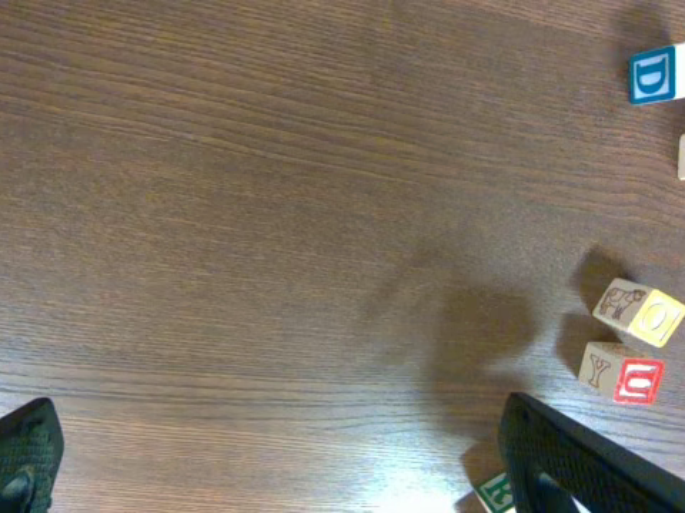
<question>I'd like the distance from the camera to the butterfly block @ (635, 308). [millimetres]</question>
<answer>288mm</answer>
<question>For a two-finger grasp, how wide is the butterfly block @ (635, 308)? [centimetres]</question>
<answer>3cm</answer>
